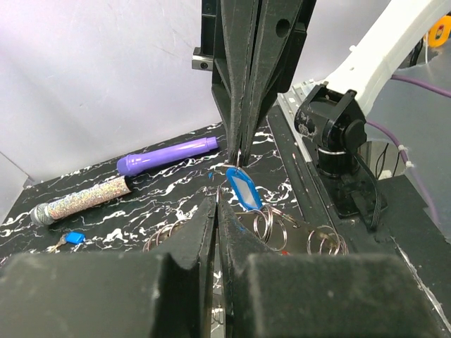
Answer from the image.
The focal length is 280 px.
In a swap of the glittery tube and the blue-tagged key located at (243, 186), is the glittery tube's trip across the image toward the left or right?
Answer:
Right
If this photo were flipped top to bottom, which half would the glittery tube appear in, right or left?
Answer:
Left
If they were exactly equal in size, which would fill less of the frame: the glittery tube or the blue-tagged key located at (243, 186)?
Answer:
The glittery tube
